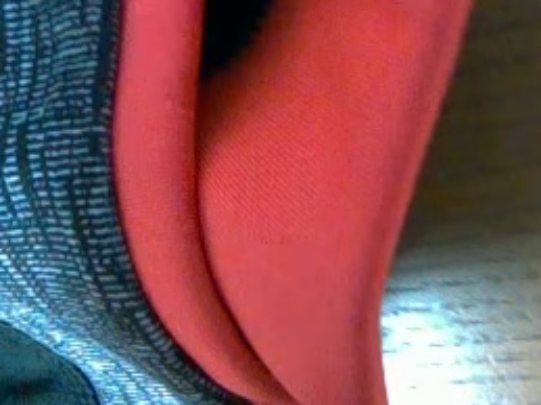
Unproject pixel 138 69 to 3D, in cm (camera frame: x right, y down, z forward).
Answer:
(-1.7, -1.7, 8.9)

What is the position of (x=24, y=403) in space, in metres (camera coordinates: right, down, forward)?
(-0.043, 0.035, 0.118)

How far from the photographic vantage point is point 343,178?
89mm

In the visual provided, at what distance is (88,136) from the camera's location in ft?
0.305

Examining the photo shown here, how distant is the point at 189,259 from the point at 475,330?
0.047 m

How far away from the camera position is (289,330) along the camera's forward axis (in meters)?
0.094

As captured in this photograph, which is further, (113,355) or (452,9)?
(113,355)

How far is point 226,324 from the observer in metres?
0.095

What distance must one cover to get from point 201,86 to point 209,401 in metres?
0.047

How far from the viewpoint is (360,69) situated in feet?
0.278

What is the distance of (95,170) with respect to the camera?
0.308ft

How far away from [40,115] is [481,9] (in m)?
0.060

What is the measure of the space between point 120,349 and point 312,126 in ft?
0.151

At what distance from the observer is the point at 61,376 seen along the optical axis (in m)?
0.114

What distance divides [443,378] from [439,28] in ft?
0.190

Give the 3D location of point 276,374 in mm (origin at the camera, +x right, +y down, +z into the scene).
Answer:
(1, 24, 95)

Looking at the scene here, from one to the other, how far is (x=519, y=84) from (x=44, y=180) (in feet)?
0.217

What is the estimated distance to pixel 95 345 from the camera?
0.347 ft

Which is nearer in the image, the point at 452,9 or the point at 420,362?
the point at 452,9

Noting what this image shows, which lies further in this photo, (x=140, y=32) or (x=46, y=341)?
(x=46, y=341)

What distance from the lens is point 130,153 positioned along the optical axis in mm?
92
